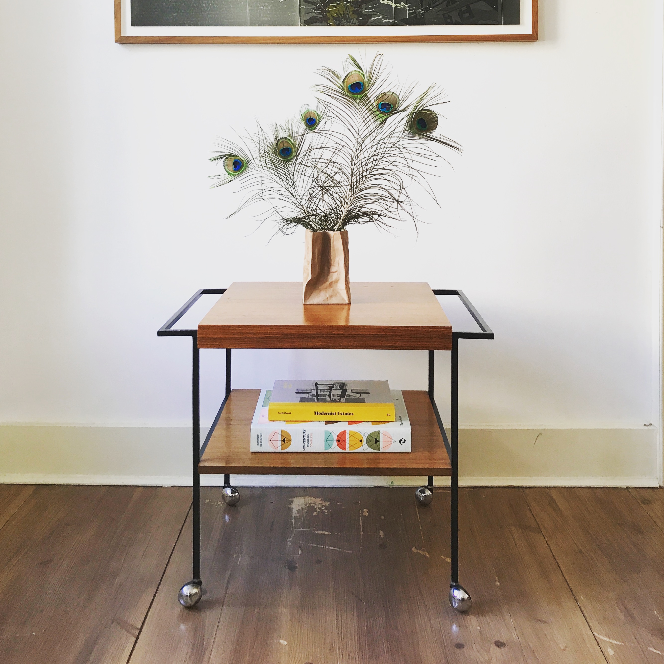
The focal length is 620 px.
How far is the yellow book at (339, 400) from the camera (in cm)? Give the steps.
Opposite edges: (269, 399), (393, 400)
Actual span ≈ 28.9 cm
Span in the image = sqrt((393 - 269)^2 + (400 - 399)^2) = 124 px
Depth = focal length * actual span / span in the image = 620 * 28.9 / 124 = 144.5 cm
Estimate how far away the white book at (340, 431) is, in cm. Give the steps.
Opposite edges: (251, 424), (410, 424)
Actual span ≈ 35.8 cm
Span in the image = 410 - 251 = 159 px
Depth = focal length * actual span / span in the image = 620 * 35.8 / 159 = 139.6 cm
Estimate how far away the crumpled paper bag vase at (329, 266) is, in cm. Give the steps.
Opposite edges: (327, 231), (326, 304)
Actual span ≈ 17.0 cm
Span in the image = sqrt((327 - 326)^2 + (304 - 231)^2) = 73 px
Depth = focal length * actual span / span in the image = 620 * 17.0 / 73 = 144.4 cm
